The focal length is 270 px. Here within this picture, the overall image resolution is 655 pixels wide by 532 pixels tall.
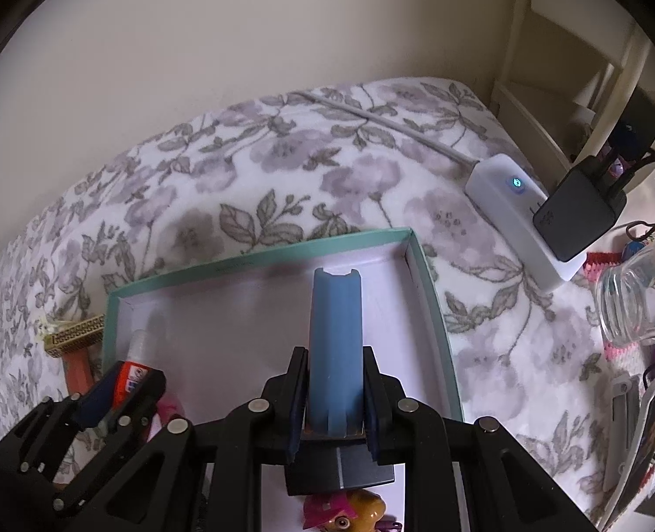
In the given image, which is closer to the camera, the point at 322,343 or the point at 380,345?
the point at 322,343

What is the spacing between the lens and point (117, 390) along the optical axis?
0.367 feet

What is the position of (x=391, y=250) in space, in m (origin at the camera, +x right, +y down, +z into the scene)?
(0.042, -0.010, 0.175)

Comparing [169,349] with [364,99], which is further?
[364,99]

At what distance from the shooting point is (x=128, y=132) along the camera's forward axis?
0.29 metres

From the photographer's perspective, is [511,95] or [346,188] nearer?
[346,188]

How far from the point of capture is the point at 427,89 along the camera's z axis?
278 mm

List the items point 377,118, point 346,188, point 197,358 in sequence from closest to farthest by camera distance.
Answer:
point 197,358 < point 346,188 < point 377,118

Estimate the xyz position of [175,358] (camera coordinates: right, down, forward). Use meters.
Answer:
(-0.111, 0.065, 0.164)

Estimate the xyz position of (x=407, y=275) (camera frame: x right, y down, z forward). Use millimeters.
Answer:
(53, 6, 175)

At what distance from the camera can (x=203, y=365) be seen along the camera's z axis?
0.528 ft

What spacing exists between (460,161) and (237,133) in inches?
9.24

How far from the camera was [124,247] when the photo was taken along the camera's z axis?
21.8 centimetres

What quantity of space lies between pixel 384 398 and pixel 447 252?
0.14m

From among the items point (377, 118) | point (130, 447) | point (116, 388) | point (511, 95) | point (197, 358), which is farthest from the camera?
point (511, 95)

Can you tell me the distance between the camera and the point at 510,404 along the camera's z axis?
5.12 inches

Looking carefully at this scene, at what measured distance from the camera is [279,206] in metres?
0.21

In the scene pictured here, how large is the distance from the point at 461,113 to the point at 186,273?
32.8 cm

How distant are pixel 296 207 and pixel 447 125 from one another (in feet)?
0.63

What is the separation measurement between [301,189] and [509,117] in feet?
1.15

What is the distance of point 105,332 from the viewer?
0.485 feet

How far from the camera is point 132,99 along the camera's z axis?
0.823 feet

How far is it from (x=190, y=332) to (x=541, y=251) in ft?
0.85
